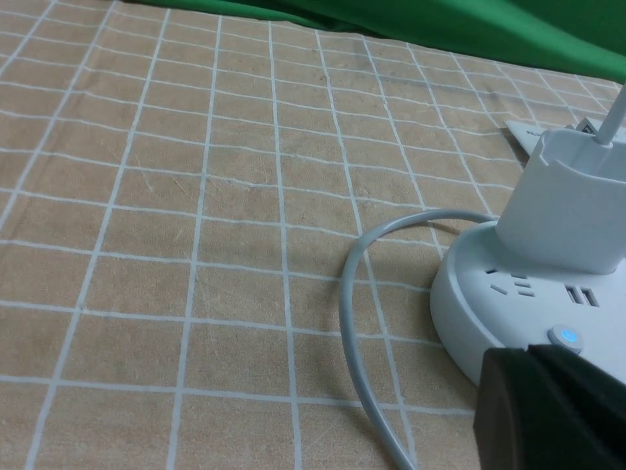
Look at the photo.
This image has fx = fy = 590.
> Determine the distance from the spot at pixel (432, 95) to the spot at pixel (573, 80). Report lengths in cm.
The distance of the spot at pixel (432, 95) from the spot at pixel (573, 80) is about 20.7 cm.
> Of the blue button located at (566, 335) and the spot at pixel (127, 151), which lies nearer to the camera?
Between the blue button located at (566, 335) and the spot at pixel (127, 151), the one closer to the camera is the blue button located at (566, 335).
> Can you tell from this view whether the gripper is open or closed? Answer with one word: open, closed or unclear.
Unclear
> Who's farther from the camera here, the spot at pixel (371, 304) or the spot at pixel (38, 427)?
Seen from the camera, of the spot at pixel (371, 304) and the spot at pixel (38, 427) the further one is the spot at pixel (371, 304).
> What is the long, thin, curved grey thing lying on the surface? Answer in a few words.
A cable or cord
> Now find how far the spot at pixel (38, 427) is from the blue button located at (566, 335). Report lengths in cm.
The 3D distance between the blue button located at (566, 335) and the spot at pixel (38, 427) comes to 22.9 cm.
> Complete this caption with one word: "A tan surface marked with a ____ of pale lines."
Grid
